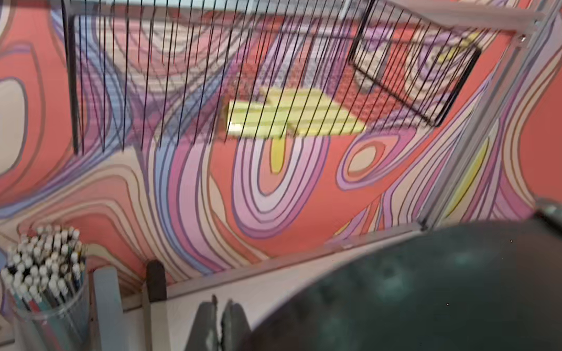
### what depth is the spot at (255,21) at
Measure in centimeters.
About 42.8 cm

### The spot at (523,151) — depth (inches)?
About 29.8 in

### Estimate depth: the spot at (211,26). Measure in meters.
About 0.404 m

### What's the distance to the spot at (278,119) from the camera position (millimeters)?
About 279 mm

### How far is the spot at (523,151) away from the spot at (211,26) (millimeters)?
About 647 mm

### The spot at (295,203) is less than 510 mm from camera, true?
No

